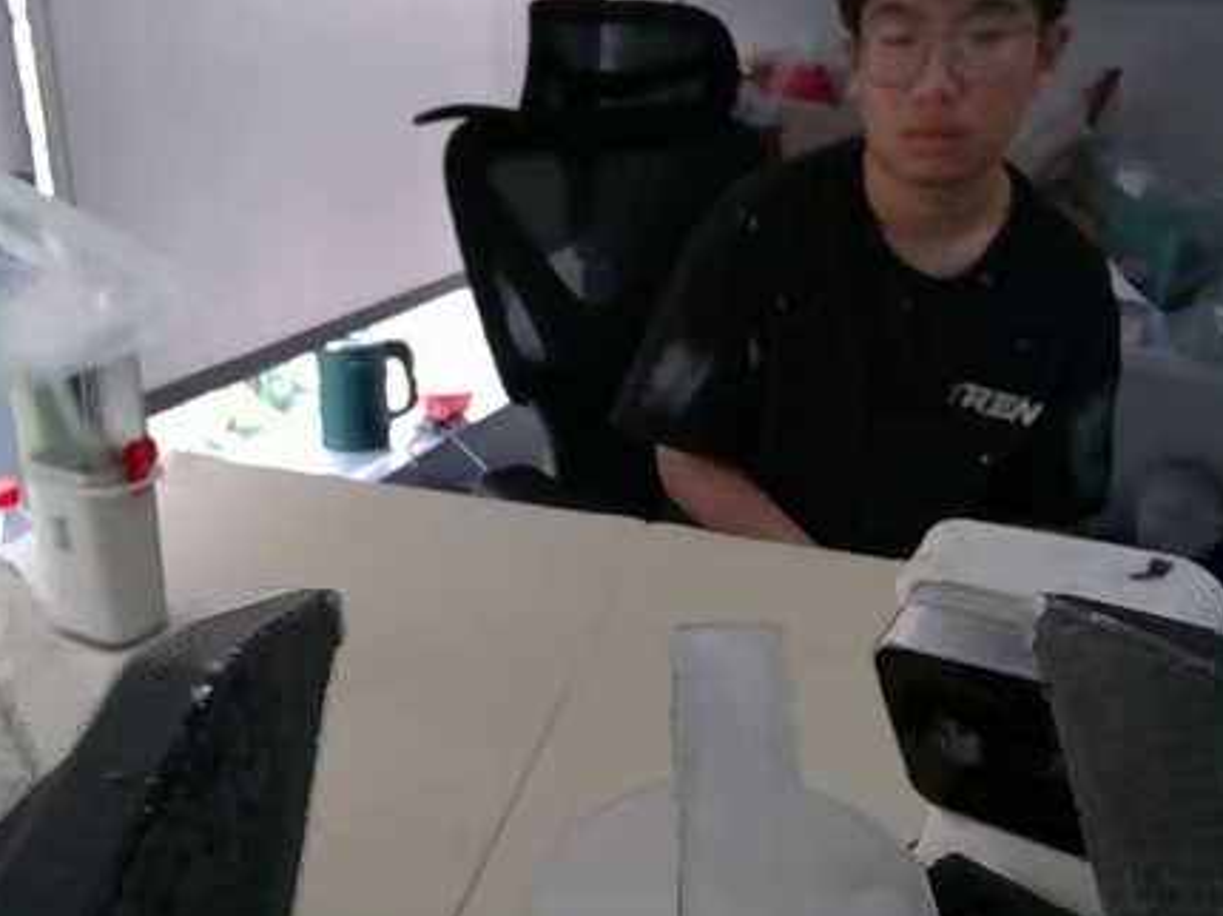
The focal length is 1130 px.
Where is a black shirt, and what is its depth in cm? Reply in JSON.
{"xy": [891, 399], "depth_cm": 103.8}
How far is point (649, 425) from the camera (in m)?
1.08
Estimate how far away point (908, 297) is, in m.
1.01
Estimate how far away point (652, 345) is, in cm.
108.1
